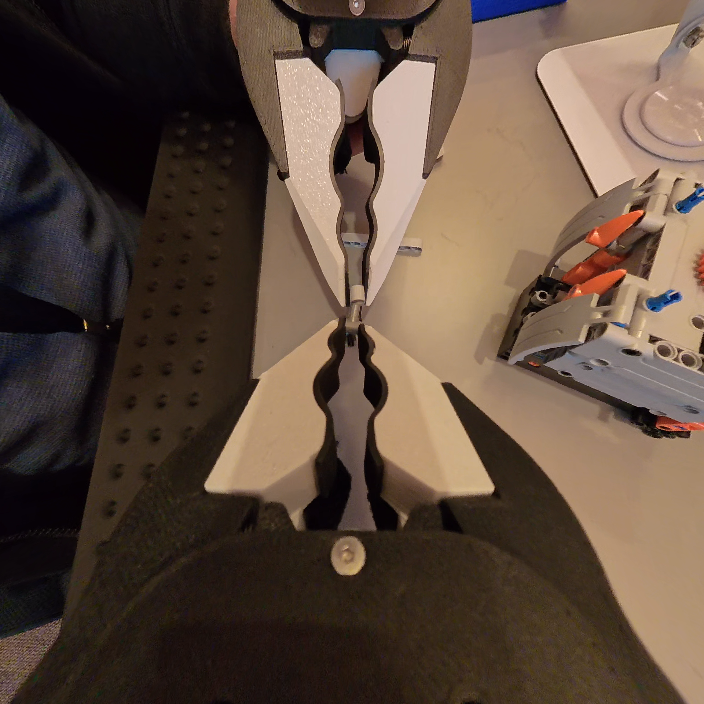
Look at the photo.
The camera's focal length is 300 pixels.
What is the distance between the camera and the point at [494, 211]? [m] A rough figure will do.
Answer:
That's 0.24 m.
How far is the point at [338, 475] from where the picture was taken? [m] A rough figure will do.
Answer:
The depth is 0.19 m.
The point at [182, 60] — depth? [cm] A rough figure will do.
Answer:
22 cm or so.
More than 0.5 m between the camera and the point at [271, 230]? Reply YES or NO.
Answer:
NO
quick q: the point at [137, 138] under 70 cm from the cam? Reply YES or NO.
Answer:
YES
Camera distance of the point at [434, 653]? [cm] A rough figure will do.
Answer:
It's roughly 4 cm from the lens.
